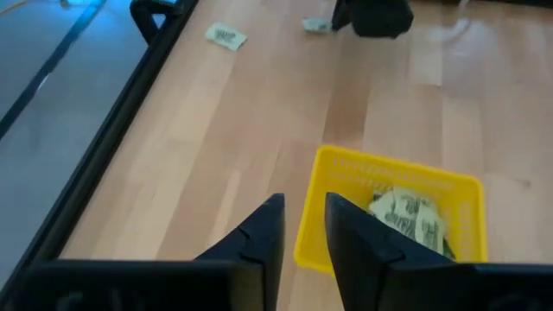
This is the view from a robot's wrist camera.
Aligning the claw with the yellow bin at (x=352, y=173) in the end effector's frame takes 6 cm to the right and 6 cm down.
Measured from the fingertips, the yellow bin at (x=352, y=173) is 19 cm away.
